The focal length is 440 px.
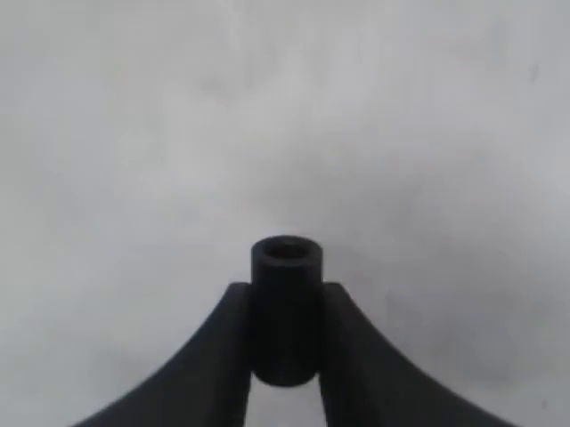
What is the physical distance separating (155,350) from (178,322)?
0.042 feet

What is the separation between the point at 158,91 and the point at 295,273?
75 millimetres

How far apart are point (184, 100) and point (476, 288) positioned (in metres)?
0.11

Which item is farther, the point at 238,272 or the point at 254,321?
the point at 238,272

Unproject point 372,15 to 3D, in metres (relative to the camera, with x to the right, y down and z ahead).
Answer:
(0.026, -0.054, 0.131)

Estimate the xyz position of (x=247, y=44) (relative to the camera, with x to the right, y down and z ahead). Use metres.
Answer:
(-0.012, -0.046, 0.133)

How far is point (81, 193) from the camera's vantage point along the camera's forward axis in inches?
5.57

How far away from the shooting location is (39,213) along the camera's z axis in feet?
0.47

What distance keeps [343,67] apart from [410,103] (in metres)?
0.02

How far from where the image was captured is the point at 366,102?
13.6cm

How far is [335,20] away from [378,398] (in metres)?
0.11

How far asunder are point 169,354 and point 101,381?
0.082 feet

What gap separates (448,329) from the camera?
0.15m

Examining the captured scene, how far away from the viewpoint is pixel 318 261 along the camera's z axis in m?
0.10

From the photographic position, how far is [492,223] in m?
0.14

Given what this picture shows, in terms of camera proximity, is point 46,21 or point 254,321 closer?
point 254,321

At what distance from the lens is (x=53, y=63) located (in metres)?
0.14

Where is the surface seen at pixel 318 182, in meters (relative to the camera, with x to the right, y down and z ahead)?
(0.011, -0.004, 0.140)

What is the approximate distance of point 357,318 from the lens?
3.74 inches

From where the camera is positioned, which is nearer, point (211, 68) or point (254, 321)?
point (254, 321)

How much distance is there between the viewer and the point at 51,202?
14.2 cm
